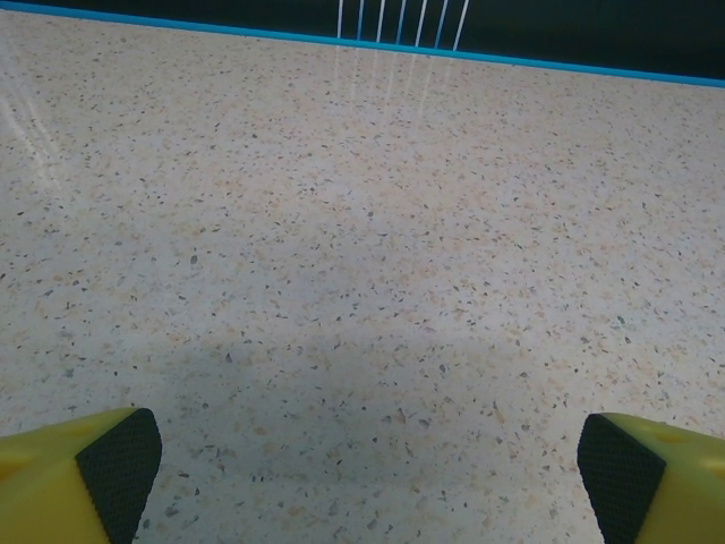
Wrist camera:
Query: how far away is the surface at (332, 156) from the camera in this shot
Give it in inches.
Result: 10.9 in.
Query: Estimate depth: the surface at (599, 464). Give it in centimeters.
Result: 8.5 cm.
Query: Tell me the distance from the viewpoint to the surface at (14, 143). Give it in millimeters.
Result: 253 mm.
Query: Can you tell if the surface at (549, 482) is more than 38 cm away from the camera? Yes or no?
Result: No.
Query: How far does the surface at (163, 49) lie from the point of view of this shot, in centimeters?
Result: 34.2 cm.
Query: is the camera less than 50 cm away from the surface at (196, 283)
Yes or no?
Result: Yes.
